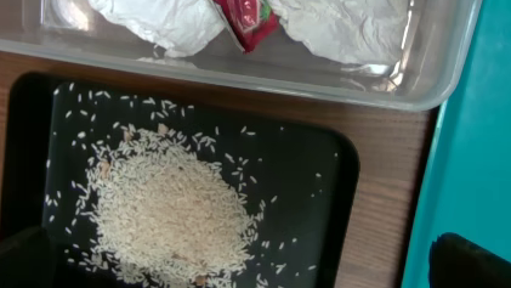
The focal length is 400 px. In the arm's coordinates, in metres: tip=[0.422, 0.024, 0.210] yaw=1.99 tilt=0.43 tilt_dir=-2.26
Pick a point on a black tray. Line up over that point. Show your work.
Black tray: pixel (300, 151)
Going straight down, the gripper lands at: (297, 132)
Offset right in the picture ≈ 0.003 m
Offset up in the picture ≈ -0.013 m
Picture right, in the arm's axes = (cos(yaw), sin(yaw)) = (cos(1.99), sin(1.99)) = (-0.407, 0.913)
Picture up, in the arm's axes = (-sin(yaw), cos(yaw)) = (-0.913, -0.407)
Move = offset right × picture right + offset up × picture up = 0.003 × (-0.407, 0.913) + (-0.013) × (-0.913, -0.407) = (0.011, 0.008) m
New position = tip + move = (0.422, 0.024) + (0.011, 0.008) = (0.433, 0.032) m
Length of the move = √(0.011² + 0.008²) = 0.014 m
Already lined up (within 0.02 m)? 0.014 < 0.02, so yes
